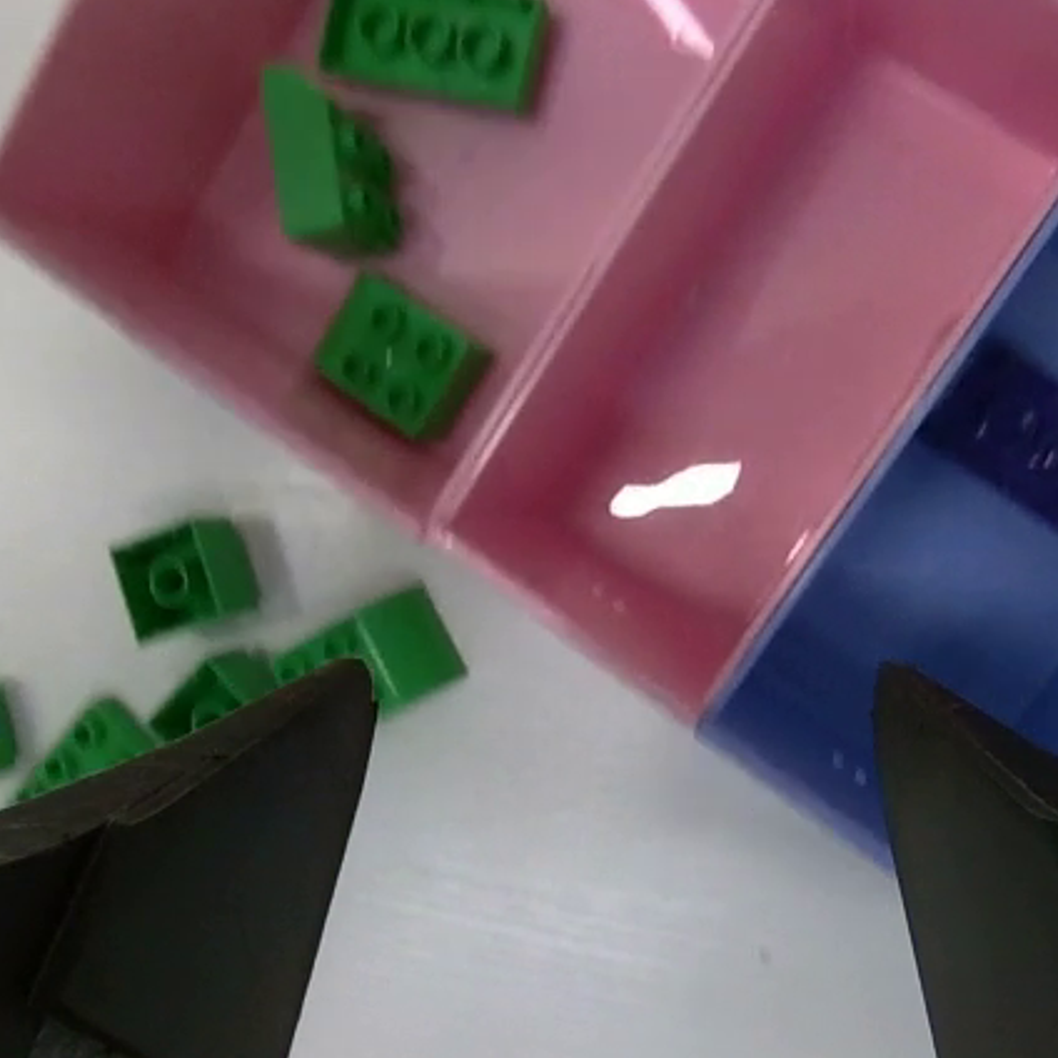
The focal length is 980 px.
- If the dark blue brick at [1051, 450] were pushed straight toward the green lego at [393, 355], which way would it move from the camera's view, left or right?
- Left
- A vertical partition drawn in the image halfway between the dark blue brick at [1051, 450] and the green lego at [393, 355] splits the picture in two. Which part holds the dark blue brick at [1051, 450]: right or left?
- Right
